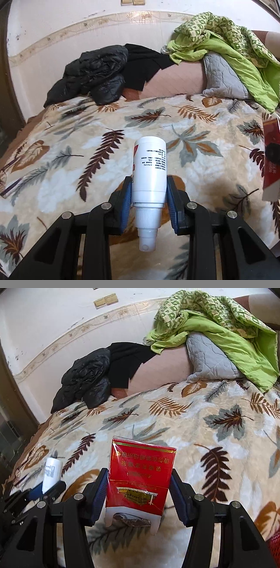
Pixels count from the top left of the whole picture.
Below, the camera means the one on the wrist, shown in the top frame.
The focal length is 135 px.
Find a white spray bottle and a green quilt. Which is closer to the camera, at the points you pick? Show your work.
White spray bottle: pixel (150, 170), depth ≈ 10.2 cm
Green quilt: pixel (237, 52), depth ≈ 50.3 cm
Comparison: 10.2 < 50.3
Closer: white spray bottle
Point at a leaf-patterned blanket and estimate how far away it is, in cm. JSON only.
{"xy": [84, 157], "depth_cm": 29.0}
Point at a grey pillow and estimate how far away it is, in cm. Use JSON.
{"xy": [222, 76], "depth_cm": 54.9}
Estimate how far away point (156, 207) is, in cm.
9.3
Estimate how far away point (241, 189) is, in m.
0.190
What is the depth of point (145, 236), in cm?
8.7
